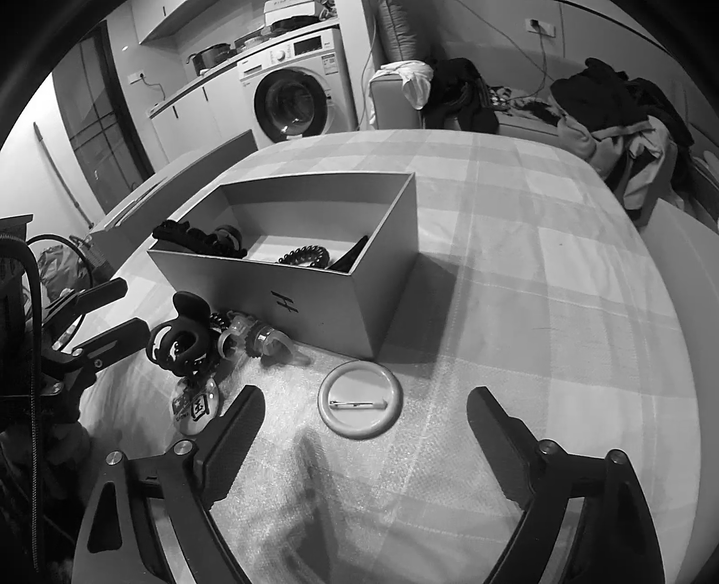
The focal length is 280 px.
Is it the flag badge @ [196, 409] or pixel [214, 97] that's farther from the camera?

Pixel [214, 97].

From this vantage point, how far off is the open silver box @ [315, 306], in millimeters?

128 mm.

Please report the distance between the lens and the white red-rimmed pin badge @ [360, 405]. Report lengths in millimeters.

134 mm.

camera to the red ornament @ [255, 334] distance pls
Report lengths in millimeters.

153 mm.

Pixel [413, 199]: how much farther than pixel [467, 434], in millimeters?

44 mm.

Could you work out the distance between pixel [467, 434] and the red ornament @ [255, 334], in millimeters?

128 mm.

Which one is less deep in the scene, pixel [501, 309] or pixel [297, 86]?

Pixel [501, 309].

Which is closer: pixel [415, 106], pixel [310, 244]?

Pixel [310, 244].

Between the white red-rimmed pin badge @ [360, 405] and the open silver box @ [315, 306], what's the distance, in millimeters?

55 mm.

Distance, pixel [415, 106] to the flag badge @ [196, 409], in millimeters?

1110 mm.

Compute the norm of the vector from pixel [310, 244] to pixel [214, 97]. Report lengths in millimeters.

1871 mm.

